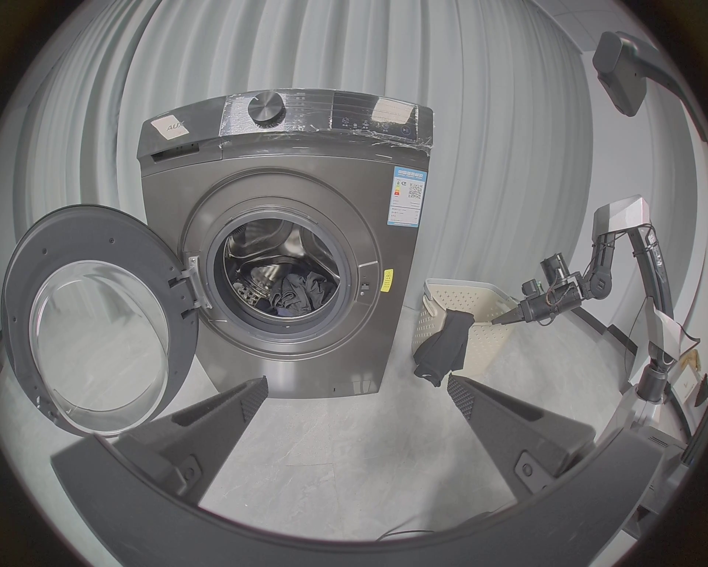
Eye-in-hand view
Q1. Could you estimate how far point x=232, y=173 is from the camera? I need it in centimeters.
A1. 27 centimeters, roughly.

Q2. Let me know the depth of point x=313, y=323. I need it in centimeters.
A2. I'd estimate 48 centimeters.

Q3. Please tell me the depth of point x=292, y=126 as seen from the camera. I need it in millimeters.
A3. It's about 247 millimeters away.

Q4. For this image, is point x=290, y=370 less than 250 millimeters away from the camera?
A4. no

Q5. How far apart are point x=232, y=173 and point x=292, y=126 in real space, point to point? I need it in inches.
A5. 5 inches or so.

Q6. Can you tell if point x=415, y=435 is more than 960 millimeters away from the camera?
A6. no

